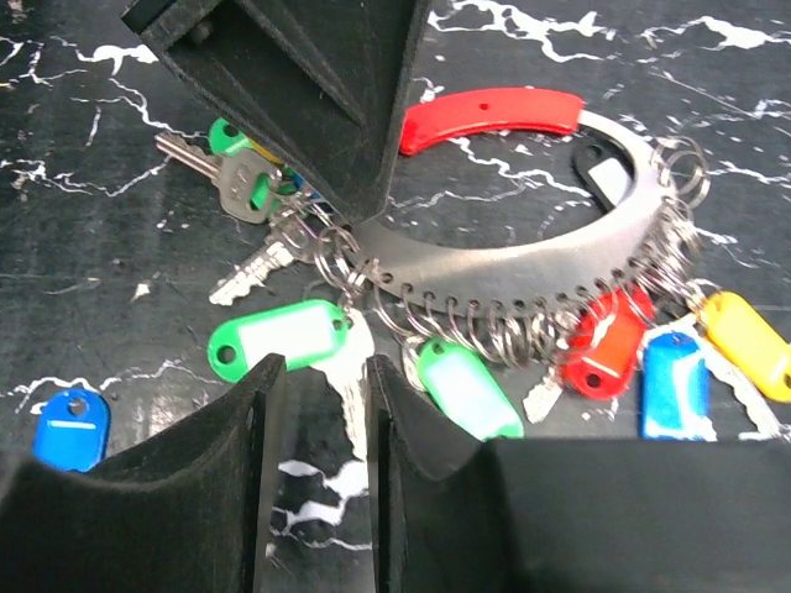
### A lid slides in horizontally and hides the red segment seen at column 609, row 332 only after hiding the green tag seen at column 300, row 330. From which side of the image does it enter: left or right?
Left

### If I flick the red segment sideways toward whichever left-or-right border of the image is closest, does it go right or left?
Right

